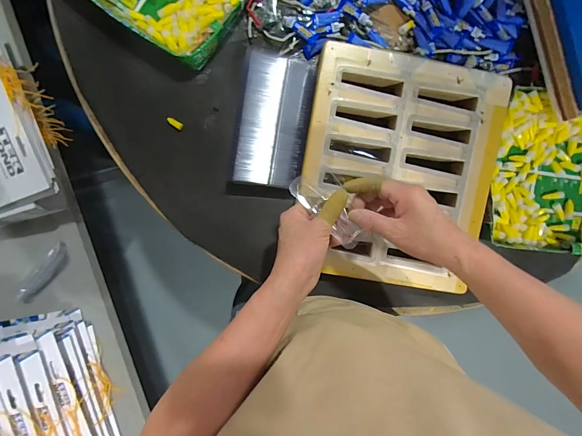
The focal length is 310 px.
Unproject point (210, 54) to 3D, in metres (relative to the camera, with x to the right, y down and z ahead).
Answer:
(-0.119, -0.240, 0.456)

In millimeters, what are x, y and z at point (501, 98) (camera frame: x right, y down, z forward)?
(320, -182, 472)

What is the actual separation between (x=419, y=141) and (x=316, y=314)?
0.30 meters

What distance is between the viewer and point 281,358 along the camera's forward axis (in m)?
0.34

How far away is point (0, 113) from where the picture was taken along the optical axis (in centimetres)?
37.7

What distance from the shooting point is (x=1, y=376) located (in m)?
0.39

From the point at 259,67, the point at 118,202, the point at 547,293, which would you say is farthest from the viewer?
the point at 118,202

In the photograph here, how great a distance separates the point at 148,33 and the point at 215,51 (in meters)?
0.09

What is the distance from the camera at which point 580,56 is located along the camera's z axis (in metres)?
0.43

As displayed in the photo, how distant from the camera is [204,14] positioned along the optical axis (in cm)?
44.0

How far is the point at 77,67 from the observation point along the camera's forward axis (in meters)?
0.46

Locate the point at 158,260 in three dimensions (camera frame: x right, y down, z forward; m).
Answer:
(-0.548, 0.174, 1.280)

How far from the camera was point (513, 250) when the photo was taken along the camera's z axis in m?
0.51

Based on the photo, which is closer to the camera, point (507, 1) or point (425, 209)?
point (425, 209)

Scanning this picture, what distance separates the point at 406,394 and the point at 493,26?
54.4 centimetres

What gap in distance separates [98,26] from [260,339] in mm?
485

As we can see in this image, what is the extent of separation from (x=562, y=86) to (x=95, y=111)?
697 mm

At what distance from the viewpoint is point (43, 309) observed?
1.666 ft

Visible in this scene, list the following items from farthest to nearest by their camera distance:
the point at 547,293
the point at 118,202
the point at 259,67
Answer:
1. the point at 118,202
2. the point at 259,67
3. the point at 547,293

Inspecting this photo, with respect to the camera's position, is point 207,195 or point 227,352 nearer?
point 227,352

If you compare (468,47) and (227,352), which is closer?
(227,352)

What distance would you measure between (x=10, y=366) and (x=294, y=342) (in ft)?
1.20

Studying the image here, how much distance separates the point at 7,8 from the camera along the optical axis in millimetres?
451
